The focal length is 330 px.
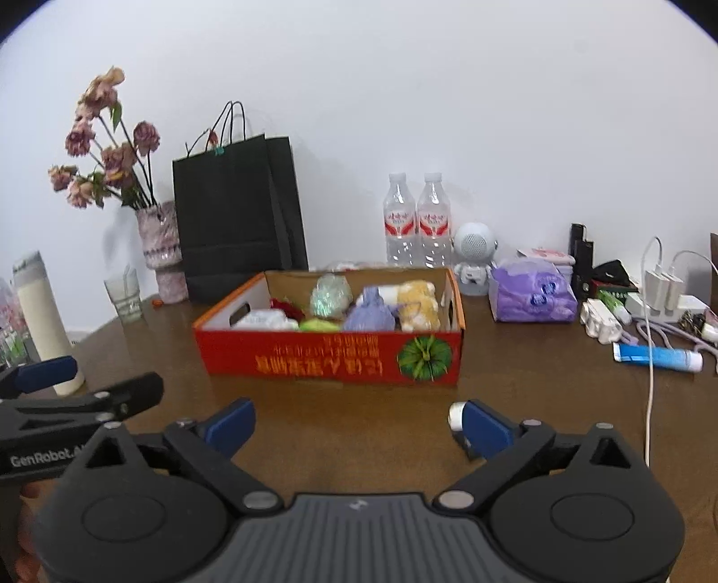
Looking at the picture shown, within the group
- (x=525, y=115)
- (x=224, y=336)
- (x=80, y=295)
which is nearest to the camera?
(x=224, y=336)

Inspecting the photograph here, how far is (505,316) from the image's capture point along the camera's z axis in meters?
0.480

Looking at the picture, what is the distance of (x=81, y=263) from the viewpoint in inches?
34.80

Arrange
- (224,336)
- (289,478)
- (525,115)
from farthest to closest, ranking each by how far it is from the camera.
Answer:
(525,115) → (224,336) → (289,478)

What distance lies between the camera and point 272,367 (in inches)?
15.32

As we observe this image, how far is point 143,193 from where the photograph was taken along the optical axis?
1.989ft

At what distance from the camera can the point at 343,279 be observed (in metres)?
0.538

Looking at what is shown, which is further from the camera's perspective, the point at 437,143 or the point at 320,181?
the point at 320,181

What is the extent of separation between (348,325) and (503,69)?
0.577m

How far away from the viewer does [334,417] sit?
1.087 ft

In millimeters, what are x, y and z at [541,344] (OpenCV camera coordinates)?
(253, 30, 416)

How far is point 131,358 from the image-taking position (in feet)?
1.560

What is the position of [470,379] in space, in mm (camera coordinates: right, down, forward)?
(127, 65, 369)

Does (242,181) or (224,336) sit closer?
(224,336)

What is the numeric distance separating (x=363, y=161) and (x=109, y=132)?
2.514 feet

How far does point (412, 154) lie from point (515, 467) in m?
0.633

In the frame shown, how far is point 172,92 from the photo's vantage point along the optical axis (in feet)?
1.923

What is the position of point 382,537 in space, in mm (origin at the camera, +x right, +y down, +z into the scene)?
(4, 35, 47)

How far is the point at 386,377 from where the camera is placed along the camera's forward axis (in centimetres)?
36.7

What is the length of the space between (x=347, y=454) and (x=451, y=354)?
0.146 metres

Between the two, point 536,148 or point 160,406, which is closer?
point 160,406

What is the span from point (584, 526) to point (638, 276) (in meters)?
0.811

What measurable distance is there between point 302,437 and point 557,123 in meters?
0.697
